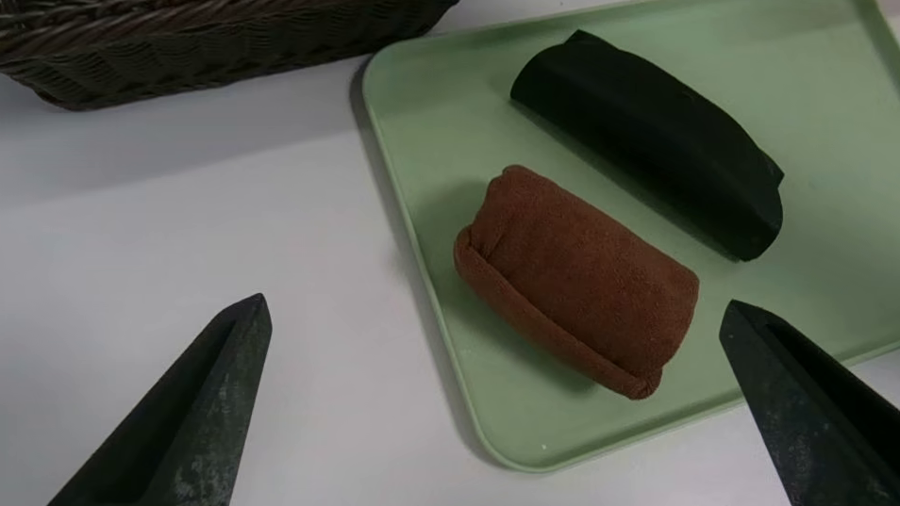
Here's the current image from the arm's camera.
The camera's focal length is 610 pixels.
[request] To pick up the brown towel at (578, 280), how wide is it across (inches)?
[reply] 2.8 inches.
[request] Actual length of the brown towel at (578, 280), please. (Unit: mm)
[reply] 114 millimetres.
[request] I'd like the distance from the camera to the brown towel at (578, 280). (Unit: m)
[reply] 0.285 metres.
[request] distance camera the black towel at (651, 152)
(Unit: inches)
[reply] 13.5 inches.
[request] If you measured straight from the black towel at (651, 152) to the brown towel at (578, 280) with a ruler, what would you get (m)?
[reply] 0.111 metres.
